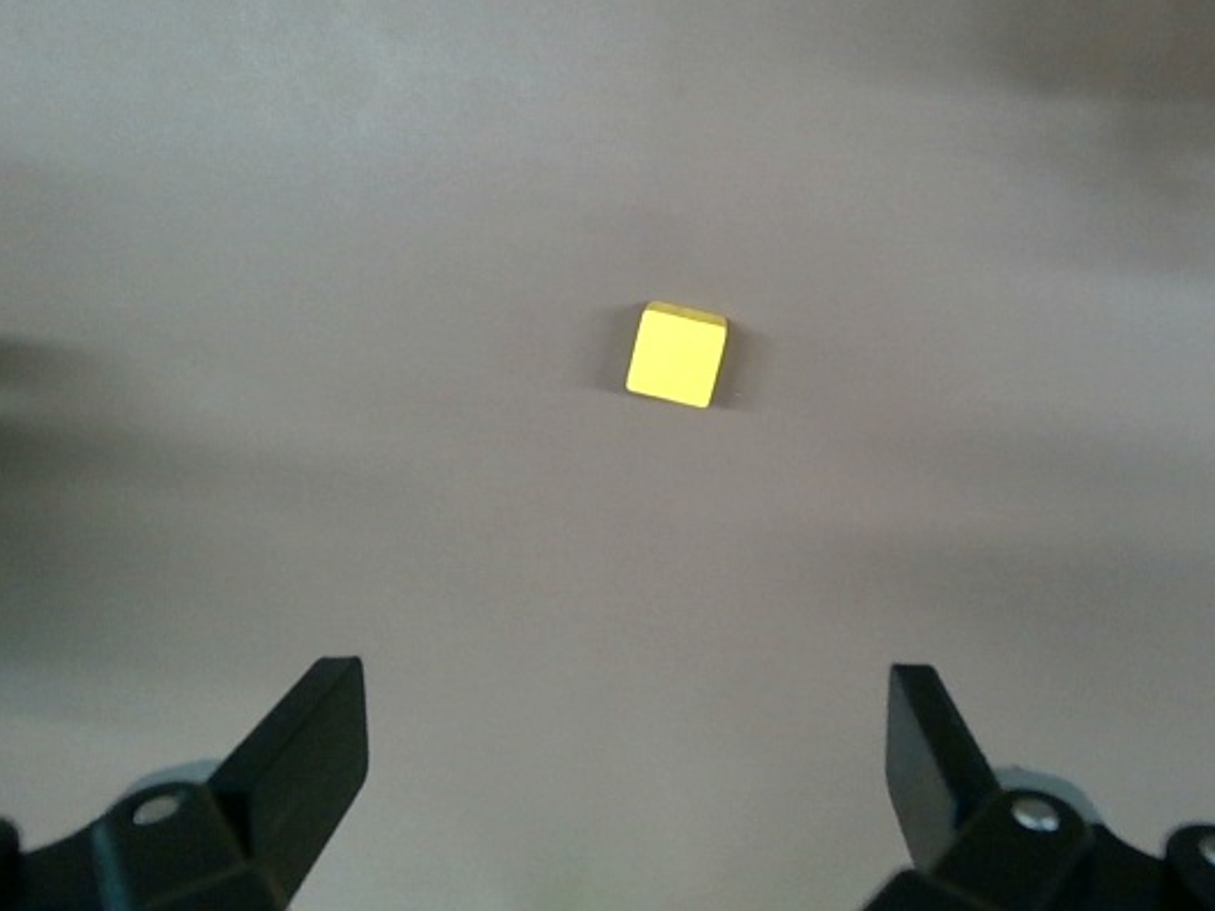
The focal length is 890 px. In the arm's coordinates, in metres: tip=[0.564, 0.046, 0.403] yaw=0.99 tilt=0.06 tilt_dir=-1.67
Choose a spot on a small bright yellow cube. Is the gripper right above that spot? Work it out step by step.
Small bright yellow cube: at (679, 341)
Going straight down, the gripper lands at: (703, 375)
Gap right in the picture: about -0.013 m
Gap up in the picture: about 0.020 m
Picture right, in the arm's axes = (cos(yaw), sin(yaw)) = (cos(0.99), sin(0.99)) = (0.549, 0.836)
Picture up, in the arm's axes = (-sin(yaw), cos(yaw)) = (-0.836, 0.549)
Move = gap right * picture right + gap up * picture up = -0.013 * (0.549, 0.836) + 0.020 * (-0.836, 0.549) = (-0.024, 0.000) m
Goal = tip + move = (0.564, 0.046) + (-0.024, 0.000) = (0.540, 0.046) m
Distance to move = sqrt((-0.024)^2 + 0.000^2) = 0.024 m
Lined up (within 0.02 m)? 0.024 >= 0.02, so no
